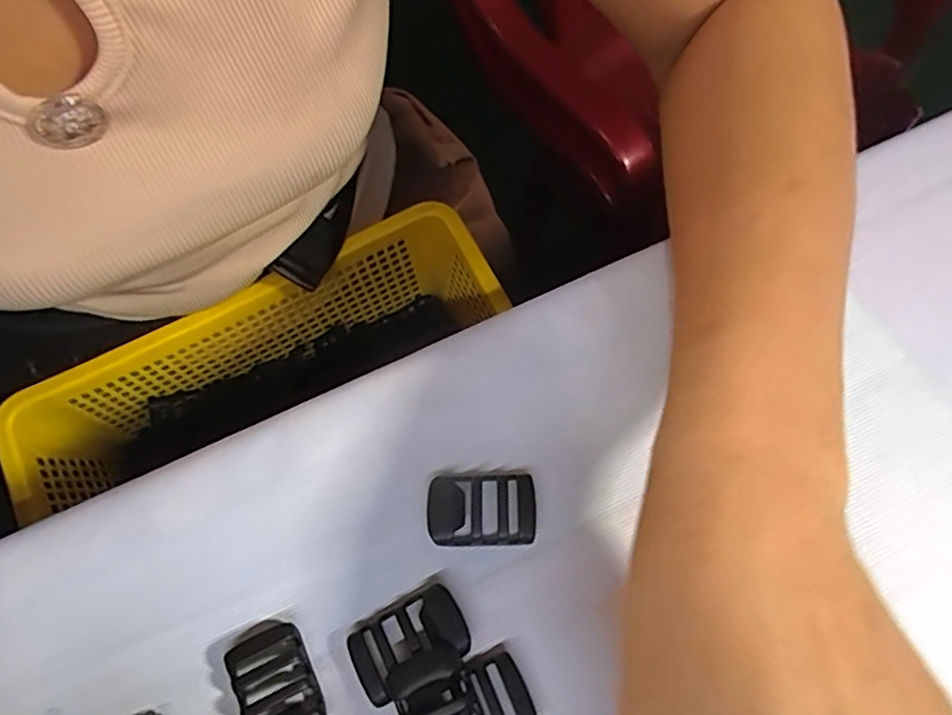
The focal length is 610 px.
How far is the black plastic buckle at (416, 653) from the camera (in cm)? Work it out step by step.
Endpoints: (429, 585), (429, 714)
Real size ~ 4.4 cm
Apparent size = 714 - 585 = 129 px
Distance from the camera = focal length * real size / apparent size = 610 * 4.4 / 129 = 20.8 cm
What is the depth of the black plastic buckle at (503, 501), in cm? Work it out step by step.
Endpoints: (426, 508), (536, 508)
Real size ~ 4.0 cm
Apparent size = 536 - 426 = 110 px
Distance from the camera = focal length * real size / apparent size = 610 * 4.0 / 110 = 22.2 cm
